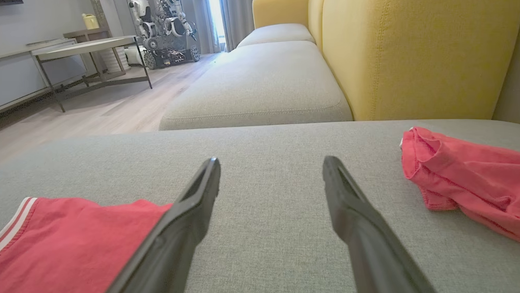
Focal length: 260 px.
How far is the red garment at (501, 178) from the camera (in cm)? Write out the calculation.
Real span ~ 7.4 cm
Endpoints: (484, 224), (513, 150)
Apparent span = sqrt((513 - 484)**2 + (224 - 150)**2) = 79 px
Depth = focal length * real span / apparent span = 260 * 7.4 / 79 = 24.4 cm
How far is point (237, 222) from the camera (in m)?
0.282
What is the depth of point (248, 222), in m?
0.281
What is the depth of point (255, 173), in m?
0.353
